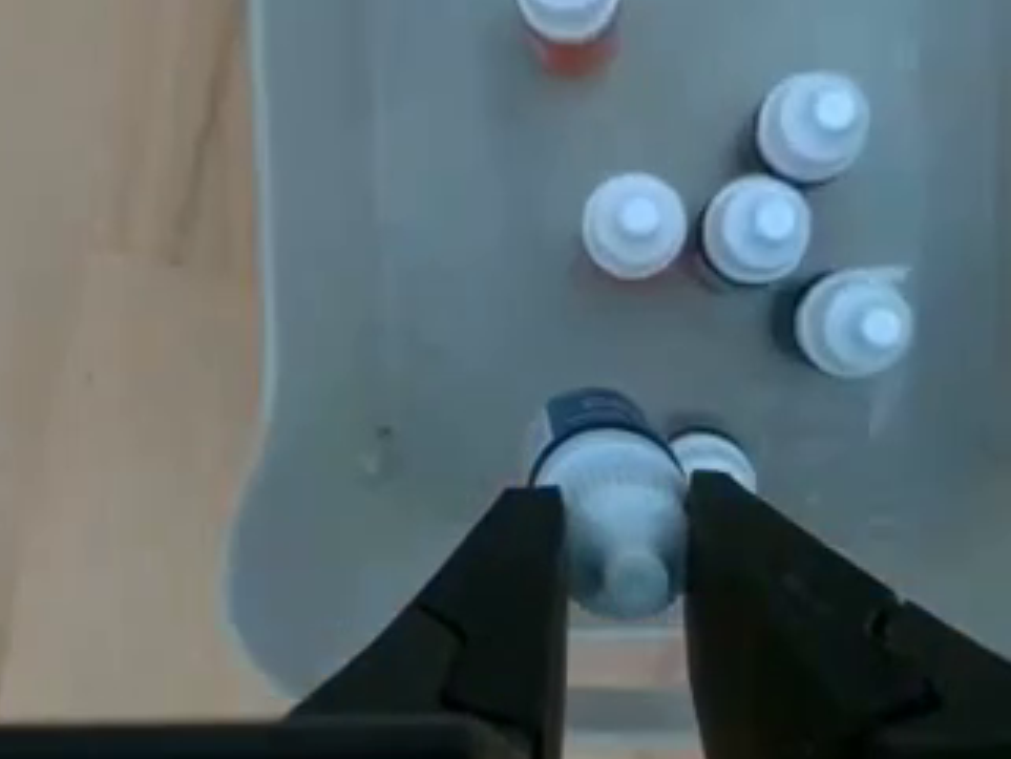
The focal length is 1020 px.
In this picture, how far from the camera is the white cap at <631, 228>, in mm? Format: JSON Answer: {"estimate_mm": 168}
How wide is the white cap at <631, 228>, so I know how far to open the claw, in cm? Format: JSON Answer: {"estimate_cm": 1.7}
